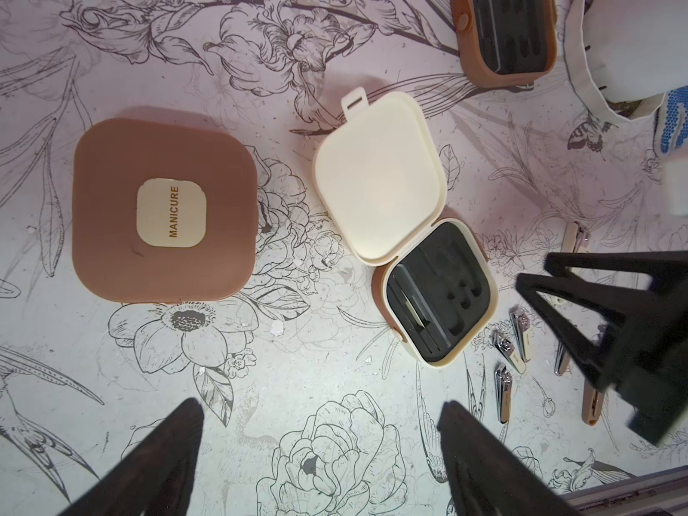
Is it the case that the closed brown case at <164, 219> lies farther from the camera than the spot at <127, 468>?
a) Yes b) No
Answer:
a) Yes
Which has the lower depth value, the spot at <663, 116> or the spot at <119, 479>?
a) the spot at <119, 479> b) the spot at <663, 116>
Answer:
a) the spot at <119, 479>
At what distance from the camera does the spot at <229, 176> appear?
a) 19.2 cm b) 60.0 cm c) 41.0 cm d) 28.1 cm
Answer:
a) 19.2 cm
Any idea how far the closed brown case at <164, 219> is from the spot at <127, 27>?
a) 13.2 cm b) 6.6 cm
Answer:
a) 13.2 cm
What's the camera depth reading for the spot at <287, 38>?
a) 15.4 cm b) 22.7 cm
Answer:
b) 22.7 cm
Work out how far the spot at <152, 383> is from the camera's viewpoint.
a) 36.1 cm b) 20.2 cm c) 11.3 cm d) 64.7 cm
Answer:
b) 20.2 cm
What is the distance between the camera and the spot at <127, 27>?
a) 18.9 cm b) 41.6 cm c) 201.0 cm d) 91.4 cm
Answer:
a) 18.9 cm
